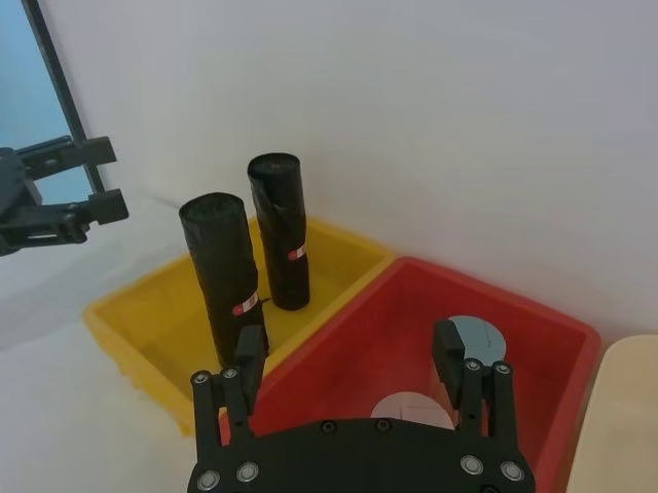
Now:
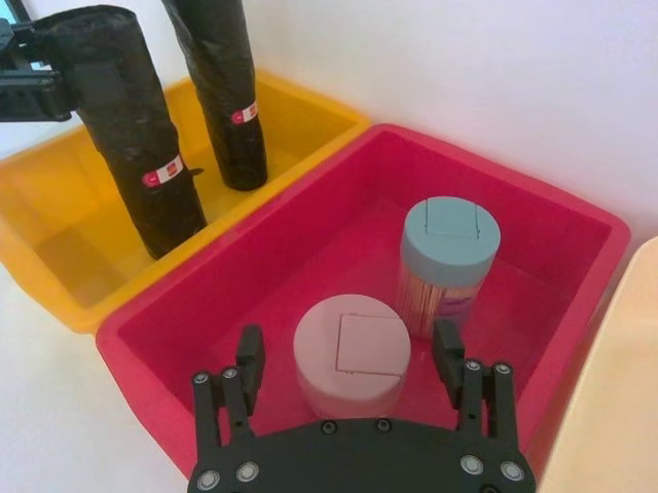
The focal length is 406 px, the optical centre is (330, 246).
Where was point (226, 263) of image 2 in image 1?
[299, 372]
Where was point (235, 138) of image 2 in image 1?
[289, 270]
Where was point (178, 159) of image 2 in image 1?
[255, 293]
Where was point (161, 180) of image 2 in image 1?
[245, 309]
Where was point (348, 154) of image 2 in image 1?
[380, 283]
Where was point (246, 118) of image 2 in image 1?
[298, 255]
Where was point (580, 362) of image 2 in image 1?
[575, 438]
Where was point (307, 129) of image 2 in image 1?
[342, 261]
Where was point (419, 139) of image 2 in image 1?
[433, 269]
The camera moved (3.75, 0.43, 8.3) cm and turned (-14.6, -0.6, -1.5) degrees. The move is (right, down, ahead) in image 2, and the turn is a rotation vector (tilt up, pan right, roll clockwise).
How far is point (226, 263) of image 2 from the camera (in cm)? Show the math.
Same point in image 1: (299, 372)
Lens distortion: small
Corrected for the turn = (299, 372) rotated by (14.6, 0.6, 1.5) degrees = (303, 264)
Parallax in x = 303 - 226 = 77 px
Pixels from centre = 303 - 330 = -27 px
Depth = (focal length × move right - pixels from centre × move ahead) / parallax = (406 × 3.75 - (-27) × 8.3) / 77 = (1522.5 - (-224.1)) / 77 = 1746.6 / 77 = 22.7 cm
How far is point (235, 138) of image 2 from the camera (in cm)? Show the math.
Same point in image 1: (289, 270)
Lens distortion: small
Corrected for the turn = (289, 270) rotated by (14.6, 0.6, 1.5) degrees = (293, 164)
Parallax in x = 293 - 235 = 58 px
Pixels from centre = 293 - 330 = -37 px
Depth = (focal length × move right - pixels from centre × move ahead) / parallax = (406 × 3.75 - (-37) × 8.3) / 58 = (1522.5 - (-307.1)) / 58 = 1829.6 / 58 = 31.5 cm
